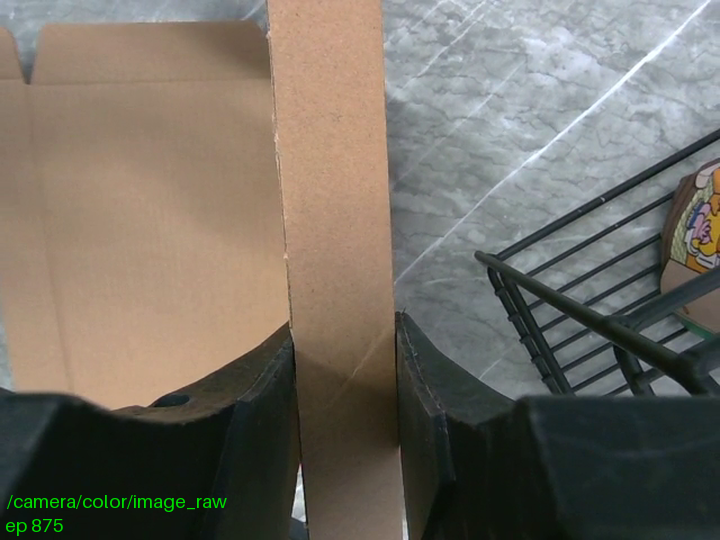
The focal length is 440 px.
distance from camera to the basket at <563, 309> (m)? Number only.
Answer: 0.136
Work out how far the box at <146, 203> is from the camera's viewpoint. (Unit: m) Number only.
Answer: 0.245
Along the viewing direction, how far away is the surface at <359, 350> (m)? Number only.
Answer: 0.114
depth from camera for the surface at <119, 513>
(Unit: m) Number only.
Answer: 0.043
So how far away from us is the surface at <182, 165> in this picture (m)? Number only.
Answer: 0.242
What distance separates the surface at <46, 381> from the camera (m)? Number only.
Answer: 0.257
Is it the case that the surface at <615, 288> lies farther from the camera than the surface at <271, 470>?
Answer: Yep
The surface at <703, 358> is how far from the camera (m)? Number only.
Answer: 0.084
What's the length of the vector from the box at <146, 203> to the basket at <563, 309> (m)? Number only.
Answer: 0.218
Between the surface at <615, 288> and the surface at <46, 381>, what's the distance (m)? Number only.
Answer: 0.333
